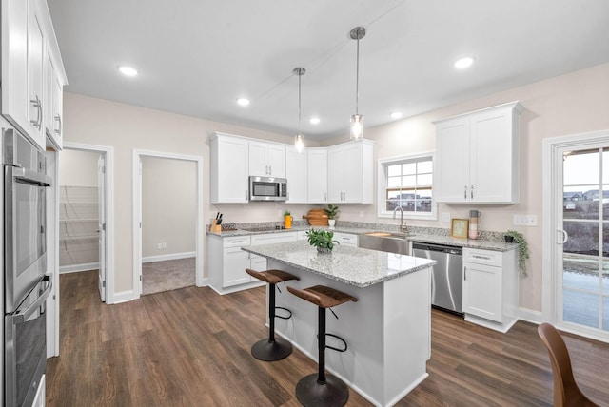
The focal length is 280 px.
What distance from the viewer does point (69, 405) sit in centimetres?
190

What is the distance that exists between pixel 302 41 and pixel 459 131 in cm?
231

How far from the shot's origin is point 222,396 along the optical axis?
2.01 meters

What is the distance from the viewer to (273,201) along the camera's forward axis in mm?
5117

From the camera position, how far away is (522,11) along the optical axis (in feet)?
6.61

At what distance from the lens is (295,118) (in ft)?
14.8

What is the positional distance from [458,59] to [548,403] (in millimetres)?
2851

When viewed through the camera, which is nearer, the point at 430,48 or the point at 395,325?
the point at 395,325

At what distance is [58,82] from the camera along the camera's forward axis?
2.19 metres

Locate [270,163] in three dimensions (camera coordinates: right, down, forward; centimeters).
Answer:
(-60, -72, 495)

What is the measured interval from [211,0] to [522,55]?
2.75 metres

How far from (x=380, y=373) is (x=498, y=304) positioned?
188 cm

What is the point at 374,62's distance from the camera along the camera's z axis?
272 cm

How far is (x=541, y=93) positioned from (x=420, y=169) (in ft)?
5.57

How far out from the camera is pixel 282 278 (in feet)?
8.12

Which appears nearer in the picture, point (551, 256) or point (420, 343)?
point (420, 343)

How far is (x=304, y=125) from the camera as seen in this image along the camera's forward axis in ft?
16.3

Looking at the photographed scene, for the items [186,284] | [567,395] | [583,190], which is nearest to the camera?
[567,395]

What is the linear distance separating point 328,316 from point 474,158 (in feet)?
8.55

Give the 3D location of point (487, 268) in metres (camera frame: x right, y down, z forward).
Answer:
(1.99, 0.71, 3.04)

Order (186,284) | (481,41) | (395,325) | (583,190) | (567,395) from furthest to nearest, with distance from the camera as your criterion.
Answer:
(186,284), (583,190), (481,41), (395,325), (567,395)

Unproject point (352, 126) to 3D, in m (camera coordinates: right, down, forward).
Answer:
(0.38, -0.61, 2.23)

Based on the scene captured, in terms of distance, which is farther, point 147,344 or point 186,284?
point 186,284
